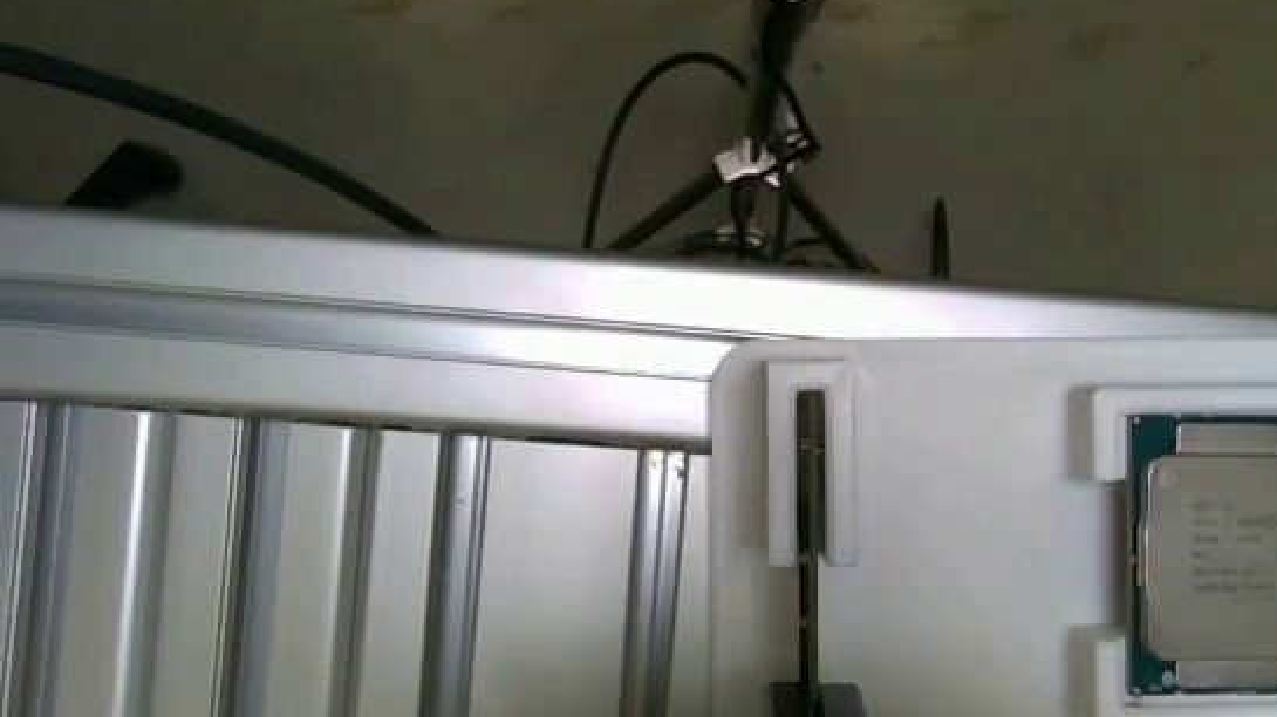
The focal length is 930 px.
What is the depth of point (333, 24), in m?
1.015
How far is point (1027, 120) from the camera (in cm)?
104.8
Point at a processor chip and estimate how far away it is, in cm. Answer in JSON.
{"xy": [1247, 530], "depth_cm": 16.5}
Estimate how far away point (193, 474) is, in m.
0.178
